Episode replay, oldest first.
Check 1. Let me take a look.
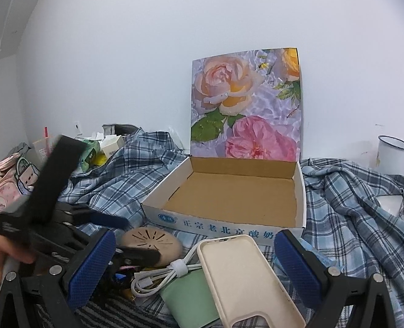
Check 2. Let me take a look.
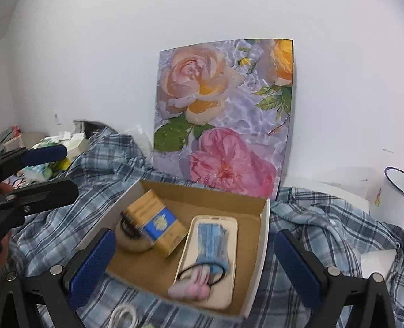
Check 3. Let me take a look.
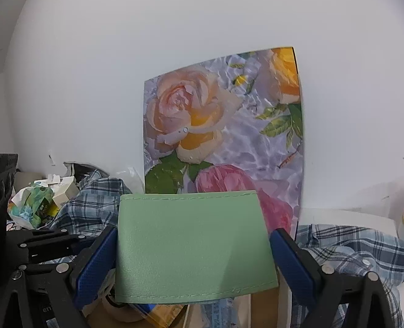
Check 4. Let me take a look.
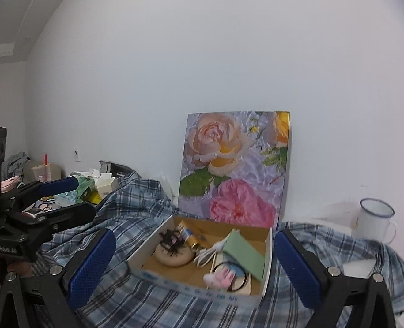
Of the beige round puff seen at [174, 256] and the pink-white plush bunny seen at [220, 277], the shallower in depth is the pink-white plush bunny.
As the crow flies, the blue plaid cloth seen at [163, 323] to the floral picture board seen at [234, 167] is 38.5 centimetres.
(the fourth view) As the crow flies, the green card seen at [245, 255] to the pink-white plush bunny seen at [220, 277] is 6.7 centimetres.
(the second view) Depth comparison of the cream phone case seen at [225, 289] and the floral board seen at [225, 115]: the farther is the floral board.
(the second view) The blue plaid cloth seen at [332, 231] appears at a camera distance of 18.8 centimetres.
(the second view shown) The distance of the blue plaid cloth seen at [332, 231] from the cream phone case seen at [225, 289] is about 15.6 centimetres.
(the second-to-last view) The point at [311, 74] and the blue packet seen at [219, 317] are 36.5 centimetres apart.
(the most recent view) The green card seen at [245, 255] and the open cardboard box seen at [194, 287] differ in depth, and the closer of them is the open cardboard box.
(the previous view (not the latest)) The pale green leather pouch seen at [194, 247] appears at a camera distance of 10.0 centimetres.
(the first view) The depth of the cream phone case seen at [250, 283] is 16.0 centimetres.
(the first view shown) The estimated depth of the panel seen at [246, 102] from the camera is 43.7 centimetres.
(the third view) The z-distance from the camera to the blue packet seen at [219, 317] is 13.1 centimetres.
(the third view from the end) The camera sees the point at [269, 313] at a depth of 15.6 centimetres.
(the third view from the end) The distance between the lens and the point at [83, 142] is 47.4 centimetres.
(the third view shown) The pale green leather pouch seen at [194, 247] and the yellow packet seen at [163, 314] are 13.1 centimetres apart.
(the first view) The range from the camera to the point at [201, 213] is 30.5 centimetres.
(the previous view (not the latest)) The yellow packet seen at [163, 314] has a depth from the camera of 15.2 centimetres.
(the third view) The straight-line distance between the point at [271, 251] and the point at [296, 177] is 16.0 centimetres.
